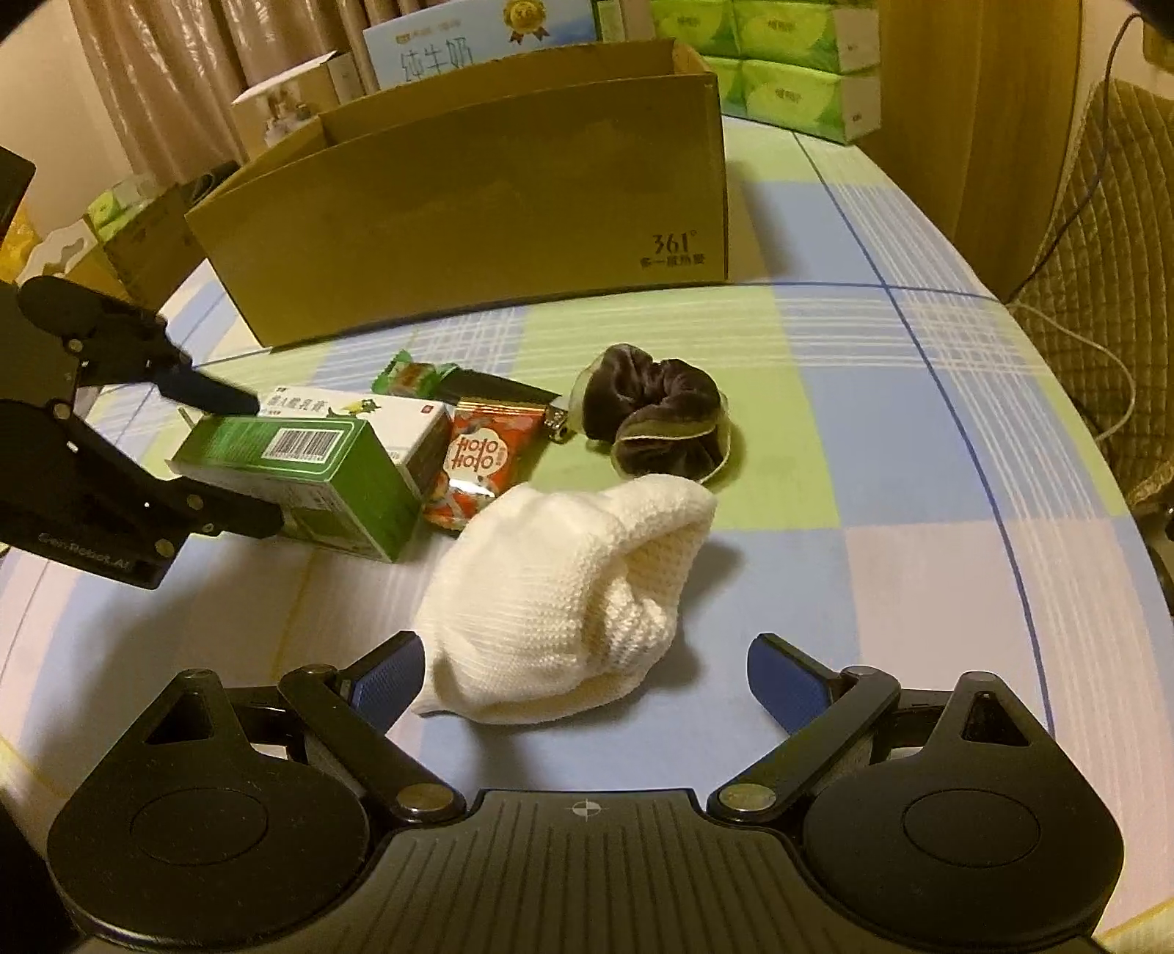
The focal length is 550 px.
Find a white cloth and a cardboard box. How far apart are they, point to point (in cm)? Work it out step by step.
White cloth: at (548, 610), depth ≈ 13.7 cm
Cardboard box: at (548, 173), depth ≈ 24.5 cm
Offset in the image plane ≈ 19.8 cm
Depth offset = 24.5 - 13.7 = 10.8 cm
Distance = √(offset in the image plane² + depth offset²) = √(19.8² + 10.8²) = 22.6 cm
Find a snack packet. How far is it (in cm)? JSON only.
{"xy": [491, 432], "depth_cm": 23.0}
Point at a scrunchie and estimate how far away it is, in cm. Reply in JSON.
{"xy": [662, 419], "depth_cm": 19.7}
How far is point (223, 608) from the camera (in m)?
0.217
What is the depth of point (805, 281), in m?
0.292
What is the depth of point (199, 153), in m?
1.176
